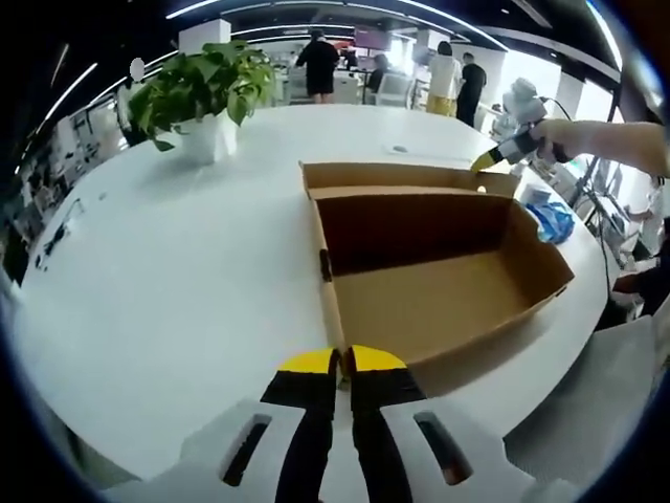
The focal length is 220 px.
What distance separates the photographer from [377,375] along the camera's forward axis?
81 mm

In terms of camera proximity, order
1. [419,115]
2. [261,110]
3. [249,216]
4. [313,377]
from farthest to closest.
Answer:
[419,115], [261,110], [249,216], [313,377]

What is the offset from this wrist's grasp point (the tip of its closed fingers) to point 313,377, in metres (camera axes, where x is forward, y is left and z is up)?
(-0.045, 0.009, -0.002)

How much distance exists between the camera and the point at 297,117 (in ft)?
2.254

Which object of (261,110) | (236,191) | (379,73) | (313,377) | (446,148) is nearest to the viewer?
(313,377)

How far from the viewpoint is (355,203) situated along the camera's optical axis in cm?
20.3

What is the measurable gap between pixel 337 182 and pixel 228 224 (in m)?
0.184

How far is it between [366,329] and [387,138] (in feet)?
1.807

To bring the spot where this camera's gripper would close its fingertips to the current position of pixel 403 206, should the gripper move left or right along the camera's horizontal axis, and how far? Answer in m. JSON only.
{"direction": "right", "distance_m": 0.065}

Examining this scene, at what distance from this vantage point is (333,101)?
2470 mm

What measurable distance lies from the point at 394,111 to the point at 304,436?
3.605 ft

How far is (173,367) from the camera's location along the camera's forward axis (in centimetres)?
15.6

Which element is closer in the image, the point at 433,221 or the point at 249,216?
the point at 433,221

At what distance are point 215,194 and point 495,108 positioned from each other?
5.021 m

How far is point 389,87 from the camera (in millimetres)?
2158

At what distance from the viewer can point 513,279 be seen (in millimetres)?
259

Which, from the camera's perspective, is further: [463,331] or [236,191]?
[236,191]

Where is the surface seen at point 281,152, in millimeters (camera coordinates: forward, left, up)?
(469, 145, 227)

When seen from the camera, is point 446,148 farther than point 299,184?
Yes

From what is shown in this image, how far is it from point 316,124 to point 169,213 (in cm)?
52.1

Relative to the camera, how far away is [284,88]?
2356mm

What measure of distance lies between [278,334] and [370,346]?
0.090 meters

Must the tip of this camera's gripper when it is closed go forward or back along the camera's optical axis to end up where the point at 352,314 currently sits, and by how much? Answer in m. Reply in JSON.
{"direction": "forward", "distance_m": 0.095}

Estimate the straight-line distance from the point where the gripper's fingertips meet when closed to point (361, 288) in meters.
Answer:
0.120

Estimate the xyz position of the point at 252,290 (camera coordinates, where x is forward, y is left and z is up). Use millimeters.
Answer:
(232, 101, -46)

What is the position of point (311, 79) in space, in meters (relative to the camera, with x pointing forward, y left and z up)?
(2.061, 0.379, 2.047)

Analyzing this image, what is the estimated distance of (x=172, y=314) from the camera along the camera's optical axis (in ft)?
0.641
